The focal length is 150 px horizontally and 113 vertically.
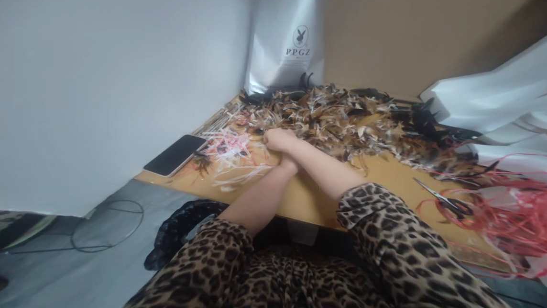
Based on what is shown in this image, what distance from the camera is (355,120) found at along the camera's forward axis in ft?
1.401

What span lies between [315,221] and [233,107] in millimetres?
554

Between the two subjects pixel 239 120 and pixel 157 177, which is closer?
pixel 157 177

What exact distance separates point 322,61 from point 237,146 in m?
0.528

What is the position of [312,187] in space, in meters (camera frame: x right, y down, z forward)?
(0.096, 0.111, 0.368)

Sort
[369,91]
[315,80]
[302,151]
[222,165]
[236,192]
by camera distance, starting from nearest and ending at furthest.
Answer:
[302,151], [236,192], [222,165], [315,80], [369,91]

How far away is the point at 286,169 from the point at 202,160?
216 mm

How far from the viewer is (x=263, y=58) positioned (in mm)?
509

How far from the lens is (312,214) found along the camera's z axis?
1.063 ft

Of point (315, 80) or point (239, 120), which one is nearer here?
point (239, 120)

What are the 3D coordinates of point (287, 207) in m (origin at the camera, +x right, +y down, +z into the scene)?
(0.032, 0.163, 0.340)

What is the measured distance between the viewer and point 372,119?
16.06 inches

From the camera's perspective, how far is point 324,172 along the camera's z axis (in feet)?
0.878

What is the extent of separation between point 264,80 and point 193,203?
754 mm

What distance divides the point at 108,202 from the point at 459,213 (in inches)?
61.54

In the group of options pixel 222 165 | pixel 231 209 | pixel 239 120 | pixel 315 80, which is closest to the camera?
pixel 231 209

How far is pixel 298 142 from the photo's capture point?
32.9 cm

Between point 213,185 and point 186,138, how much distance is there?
0.209 metres

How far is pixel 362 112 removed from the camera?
432 mm

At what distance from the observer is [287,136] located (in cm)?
34.9

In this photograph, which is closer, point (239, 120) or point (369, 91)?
point (239, 120)

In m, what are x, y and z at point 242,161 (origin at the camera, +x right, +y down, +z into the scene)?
(-0.085, 0.026, 0.412)

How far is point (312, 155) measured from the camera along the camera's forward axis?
0.294m
